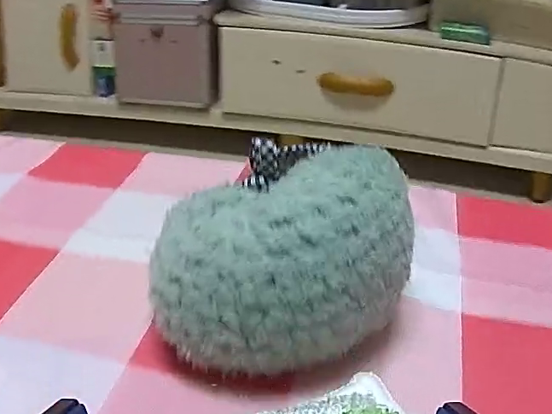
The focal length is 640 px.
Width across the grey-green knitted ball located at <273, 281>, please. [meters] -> The real-world width of the grey-green knitted ball located at <273, 281> is close to 0.051 meters.
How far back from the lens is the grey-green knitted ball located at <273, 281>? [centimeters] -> The grey-green knitted ball located at <273, 281> lies at roughly 17.0 centimeters from the camera.
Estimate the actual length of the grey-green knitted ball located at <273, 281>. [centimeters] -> From one end to the other, the grey-green knitted ball located at <273, 281> is roughly 7.7 centimeters.
